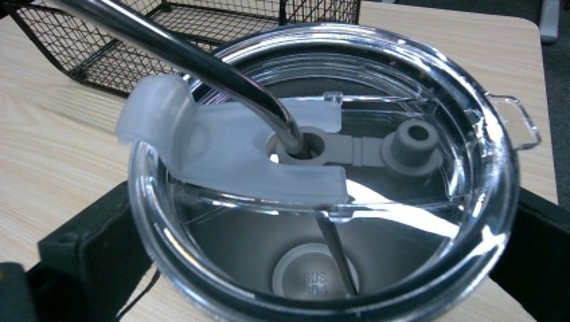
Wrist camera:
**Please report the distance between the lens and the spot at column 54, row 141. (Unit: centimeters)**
31 centimeters

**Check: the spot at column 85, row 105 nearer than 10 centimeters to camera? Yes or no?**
no

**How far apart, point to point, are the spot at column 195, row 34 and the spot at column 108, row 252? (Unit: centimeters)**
41 centimeters

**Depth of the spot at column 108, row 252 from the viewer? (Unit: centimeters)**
6 centimeters

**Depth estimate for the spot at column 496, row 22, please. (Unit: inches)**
14 inches

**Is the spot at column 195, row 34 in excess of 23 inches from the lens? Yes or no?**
no

